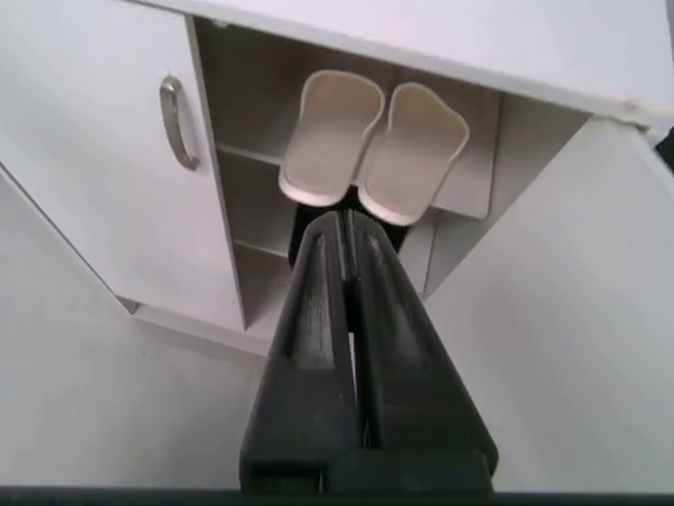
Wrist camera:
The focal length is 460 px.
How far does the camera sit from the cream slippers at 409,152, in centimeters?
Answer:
Around 48.9cm.
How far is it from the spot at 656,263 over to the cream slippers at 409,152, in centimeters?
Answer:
Around 26.7cm.
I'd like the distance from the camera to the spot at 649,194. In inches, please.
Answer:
Around 10.6in.
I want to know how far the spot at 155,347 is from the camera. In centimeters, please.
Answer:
Around 101.3cm.
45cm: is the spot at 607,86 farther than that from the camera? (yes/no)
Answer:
No.
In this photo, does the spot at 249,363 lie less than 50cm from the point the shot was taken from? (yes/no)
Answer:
No.
